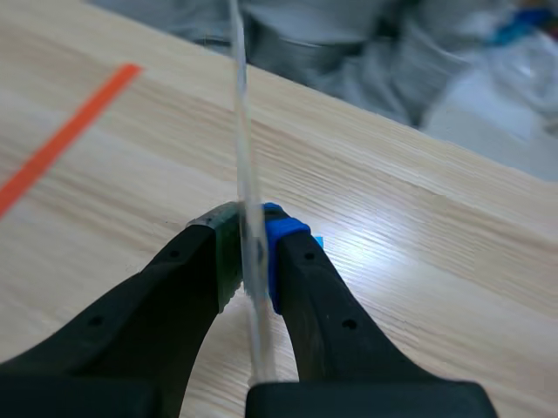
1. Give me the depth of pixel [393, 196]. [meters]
0.339
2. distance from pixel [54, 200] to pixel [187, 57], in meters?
0.211
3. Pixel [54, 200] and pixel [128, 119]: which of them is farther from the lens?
pixel [128, 119]
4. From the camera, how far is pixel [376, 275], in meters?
0.298
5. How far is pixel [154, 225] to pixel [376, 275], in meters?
0.195
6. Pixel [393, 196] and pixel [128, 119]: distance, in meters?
0.273
